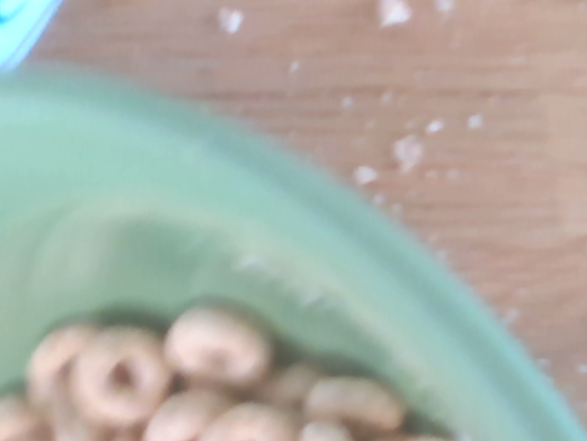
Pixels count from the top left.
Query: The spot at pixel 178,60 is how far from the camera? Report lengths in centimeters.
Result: 21.7 centimeters.
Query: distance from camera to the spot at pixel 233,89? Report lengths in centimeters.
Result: 21.6 centimeters.
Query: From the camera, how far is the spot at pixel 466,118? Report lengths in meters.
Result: 0.213 meters.
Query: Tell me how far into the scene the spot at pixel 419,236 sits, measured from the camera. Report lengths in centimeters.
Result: 21.3 centimeters.
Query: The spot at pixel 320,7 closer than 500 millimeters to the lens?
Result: Yes.
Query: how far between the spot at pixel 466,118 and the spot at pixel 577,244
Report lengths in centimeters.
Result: 2.6 centimeters.
